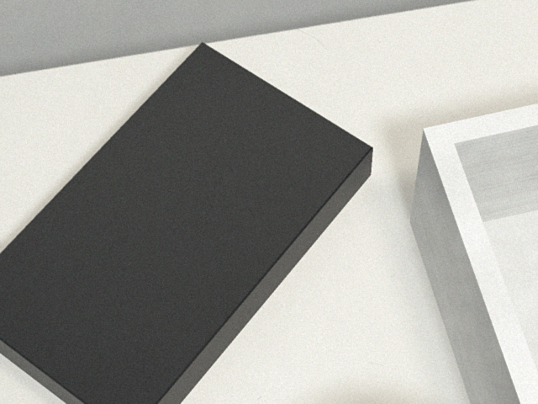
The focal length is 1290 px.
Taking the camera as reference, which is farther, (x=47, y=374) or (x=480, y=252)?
(x=47, y=374)

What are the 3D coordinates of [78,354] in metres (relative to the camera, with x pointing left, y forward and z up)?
(0.074, 0.504, -0.060)

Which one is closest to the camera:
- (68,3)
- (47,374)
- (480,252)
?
(480,252)

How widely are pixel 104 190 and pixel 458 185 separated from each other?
5.99 inches

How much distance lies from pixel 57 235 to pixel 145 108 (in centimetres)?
7.0

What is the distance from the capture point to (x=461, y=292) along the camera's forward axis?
1.598 ft

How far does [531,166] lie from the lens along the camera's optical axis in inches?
20.40

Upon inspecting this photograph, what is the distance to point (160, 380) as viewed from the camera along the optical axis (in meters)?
0.498

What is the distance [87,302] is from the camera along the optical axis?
1.689 ft

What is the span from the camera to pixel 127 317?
0.511 metres

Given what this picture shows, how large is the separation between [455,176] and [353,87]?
0.123 metres

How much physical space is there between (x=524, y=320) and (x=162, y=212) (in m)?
0.155

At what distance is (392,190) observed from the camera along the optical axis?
0.564m

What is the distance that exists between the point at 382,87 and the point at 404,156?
0.038 m

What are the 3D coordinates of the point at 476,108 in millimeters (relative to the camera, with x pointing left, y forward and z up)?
(-94, 584, 42)

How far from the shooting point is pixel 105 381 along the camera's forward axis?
0.498 meters

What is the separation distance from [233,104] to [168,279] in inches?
3.43

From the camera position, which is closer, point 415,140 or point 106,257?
point 106,257

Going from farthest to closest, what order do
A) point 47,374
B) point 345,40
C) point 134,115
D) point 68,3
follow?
point 68,3 > point 345,40 > point 134,115 > point 47,374

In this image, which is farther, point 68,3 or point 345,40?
point 68,3

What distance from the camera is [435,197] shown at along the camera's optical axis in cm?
49.7

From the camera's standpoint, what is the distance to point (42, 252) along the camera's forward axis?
0.526 meters

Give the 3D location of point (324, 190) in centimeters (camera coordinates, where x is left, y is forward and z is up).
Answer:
(-2.3, 53.7, 0.5)
